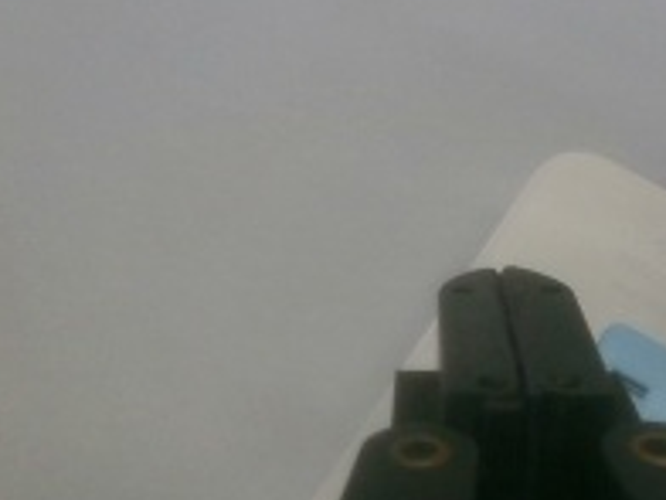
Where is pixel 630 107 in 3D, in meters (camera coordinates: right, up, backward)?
(0.082, 0.039, -0.195)

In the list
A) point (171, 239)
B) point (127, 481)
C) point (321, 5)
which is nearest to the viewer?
point (127, 481)

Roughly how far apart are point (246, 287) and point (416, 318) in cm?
4.5

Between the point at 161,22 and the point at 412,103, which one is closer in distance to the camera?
the point at 412,103

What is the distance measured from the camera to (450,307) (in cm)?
10.5

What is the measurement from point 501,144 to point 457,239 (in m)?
0.03

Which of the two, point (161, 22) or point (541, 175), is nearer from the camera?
point (541, 175)

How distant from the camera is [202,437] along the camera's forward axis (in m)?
0.18

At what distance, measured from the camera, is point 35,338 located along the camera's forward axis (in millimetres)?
201

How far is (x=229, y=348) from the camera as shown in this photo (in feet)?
0.62

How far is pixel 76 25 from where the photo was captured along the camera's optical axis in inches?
9.43

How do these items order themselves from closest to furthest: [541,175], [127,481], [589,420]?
[589,420], [541,175], [127,481]

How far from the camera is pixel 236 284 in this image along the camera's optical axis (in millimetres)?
197

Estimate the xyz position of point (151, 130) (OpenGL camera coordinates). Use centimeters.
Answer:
(-5.1, 3.4, -22.0)

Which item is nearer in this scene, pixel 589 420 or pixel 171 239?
pixel 589 420

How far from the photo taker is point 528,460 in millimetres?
79

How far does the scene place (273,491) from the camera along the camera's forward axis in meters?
0.17

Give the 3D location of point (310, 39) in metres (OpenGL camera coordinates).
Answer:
(-0.006, 0.062, -0.222)

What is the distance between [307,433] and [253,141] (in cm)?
8.3

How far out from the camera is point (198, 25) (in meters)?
0.23

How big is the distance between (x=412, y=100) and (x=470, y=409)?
0.466 feet

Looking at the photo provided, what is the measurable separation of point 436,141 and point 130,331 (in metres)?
0.10

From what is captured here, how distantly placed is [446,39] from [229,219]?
0.266 feet
